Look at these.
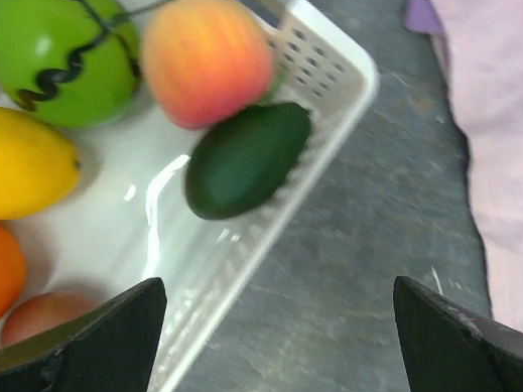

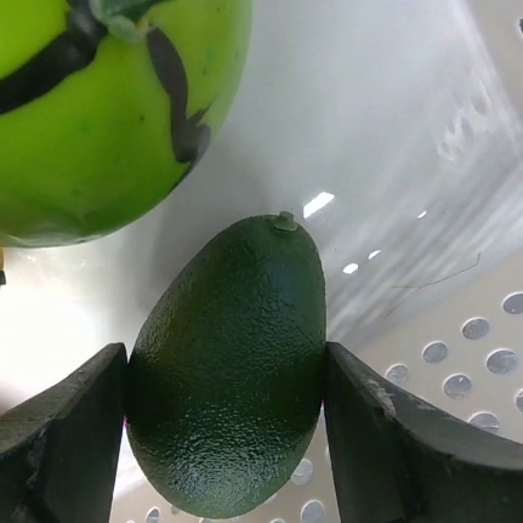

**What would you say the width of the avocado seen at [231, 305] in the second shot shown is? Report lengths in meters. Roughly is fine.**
0.05 m

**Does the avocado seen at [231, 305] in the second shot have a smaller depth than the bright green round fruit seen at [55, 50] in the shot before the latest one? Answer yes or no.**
yes

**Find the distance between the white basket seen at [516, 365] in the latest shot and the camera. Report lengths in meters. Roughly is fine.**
0.14 m

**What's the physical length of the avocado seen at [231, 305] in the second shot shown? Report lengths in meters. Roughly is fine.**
0.08 m

